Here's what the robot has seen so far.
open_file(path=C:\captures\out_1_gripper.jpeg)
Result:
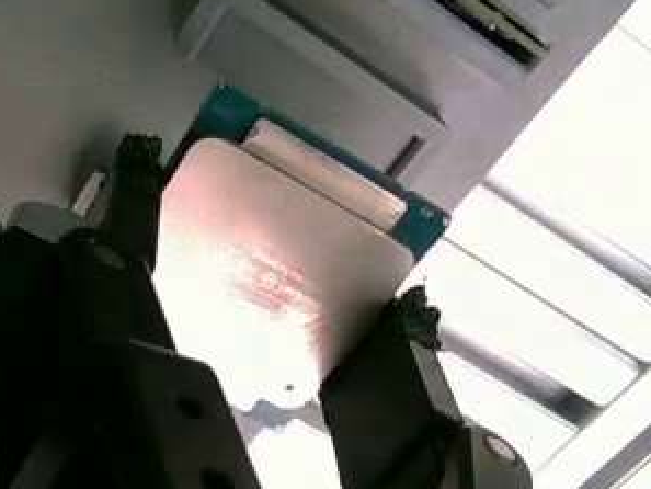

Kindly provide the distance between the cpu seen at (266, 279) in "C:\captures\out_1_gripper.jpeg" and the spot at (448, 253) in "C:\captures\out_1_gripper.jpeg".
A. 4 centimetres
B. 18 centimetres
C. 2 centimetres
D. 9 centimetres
D
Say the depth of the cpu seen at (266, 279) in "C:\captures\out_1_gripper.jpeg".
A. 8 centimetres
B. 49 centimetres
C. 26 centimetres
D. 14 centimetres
D
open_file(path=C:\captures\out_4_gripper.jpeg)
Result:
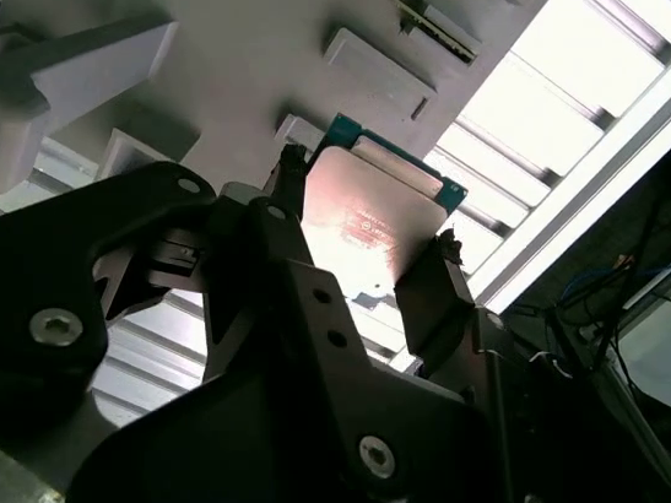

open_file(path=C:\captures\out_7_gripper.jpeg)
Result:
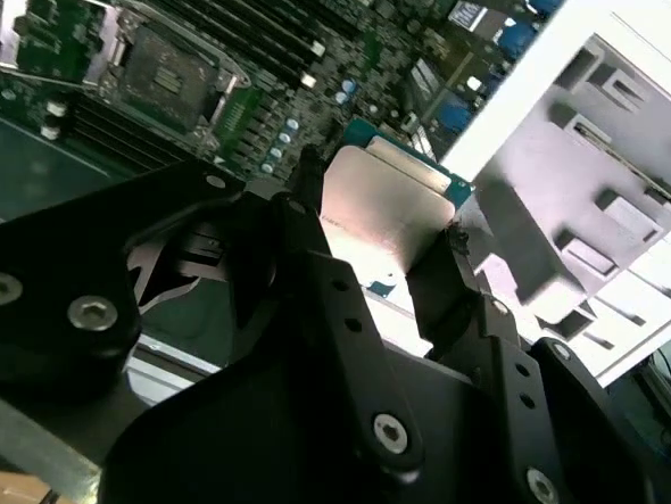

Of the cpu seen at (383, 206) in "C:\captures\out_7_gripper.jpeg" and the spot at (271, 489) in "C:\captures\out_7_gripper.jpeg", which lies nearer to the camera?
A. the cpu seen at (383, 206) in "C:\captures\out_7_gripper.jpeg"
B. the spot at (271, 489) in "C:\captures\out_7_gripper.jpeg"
B
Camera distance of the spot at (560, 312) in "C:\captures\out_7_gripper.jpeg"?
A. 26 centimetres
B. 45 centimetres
A
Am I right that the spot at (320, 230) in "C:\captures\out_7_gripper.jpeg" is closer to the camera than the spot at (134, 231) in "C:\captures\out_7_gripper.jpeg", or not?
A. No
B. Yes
A
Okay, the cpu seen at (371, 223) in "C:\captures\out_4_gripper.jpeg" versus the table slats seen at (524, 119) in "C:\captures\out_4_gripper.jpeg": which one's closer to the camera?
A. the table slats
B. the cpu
B
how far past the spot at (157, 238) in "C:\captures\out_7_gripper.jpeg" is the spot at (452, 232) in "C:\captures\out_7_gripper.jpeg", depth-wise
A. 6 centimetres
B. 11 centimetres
A
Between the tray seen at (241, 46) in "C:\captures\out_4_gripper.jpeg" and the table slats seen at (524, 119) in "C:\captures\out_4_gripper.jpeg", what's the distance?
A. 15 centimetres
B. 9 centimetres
A
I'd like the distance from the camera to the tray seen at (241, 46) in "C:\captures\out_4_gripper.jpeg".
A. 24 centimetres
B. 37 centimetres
A
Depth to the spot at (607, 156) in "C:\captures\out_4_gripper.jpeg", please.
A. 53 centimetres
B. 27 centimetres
B
